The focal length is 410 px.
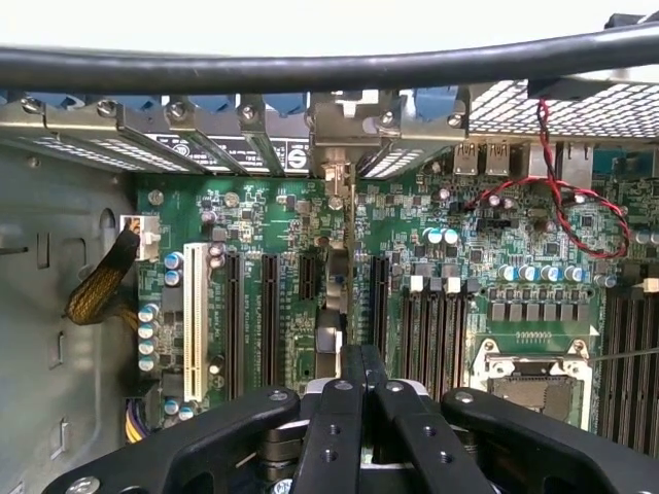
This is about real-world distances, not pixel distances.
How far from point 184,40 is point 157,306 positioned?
0.604 ft

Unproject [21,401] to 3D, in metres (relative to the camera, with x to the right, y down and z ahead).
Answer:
(-0.114, 0.056, 0.149)

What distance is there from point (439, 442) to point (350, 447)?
0.018m

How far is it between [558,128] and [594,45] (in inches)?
4.79

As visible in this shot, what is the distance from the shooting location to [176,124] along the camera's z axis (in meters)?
0.118

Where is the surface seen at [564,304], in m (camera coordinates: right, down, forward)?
(0.139, 0.031, 0.237)

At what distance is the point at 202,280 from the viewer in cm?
21.8

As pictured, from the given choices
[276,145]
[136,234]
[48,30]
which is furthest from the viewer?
[136,234]

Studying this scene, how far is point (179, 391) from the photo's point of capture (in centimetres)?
22.6

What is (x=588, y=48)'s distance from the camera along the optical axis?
0.252 ft

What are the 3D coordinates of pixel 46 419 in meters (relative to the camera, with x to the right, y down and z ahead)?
(-0.115, 0.069, 0.164)

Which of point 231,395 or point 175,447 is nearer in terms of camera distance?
point 175,447

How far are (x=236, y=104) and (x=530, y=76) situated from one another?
0.247 ft

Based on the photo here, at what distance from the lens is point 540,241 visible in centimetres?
23.8

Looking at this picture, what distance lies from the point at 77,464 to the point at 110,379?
0.138 ft

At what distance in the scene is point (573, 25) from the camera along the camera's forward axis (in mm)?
79

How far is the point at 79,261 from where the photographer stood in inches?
7.32

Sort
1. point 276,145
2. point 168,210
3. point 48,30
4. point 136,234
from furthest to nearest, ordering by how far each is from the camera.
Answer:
1. point 168,210
2. point 136,234
3. point 276,145
4. point 48,30

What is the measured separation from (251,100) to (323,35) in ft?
0.148

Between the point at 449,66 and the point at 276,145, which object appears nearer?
the point at 449,66

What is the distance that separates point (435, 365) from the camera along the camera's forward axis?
9.33 inches

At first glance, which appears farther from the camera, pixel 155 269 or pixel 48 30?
pixel 155 269

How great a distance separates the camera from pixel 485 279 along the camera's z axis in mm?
238
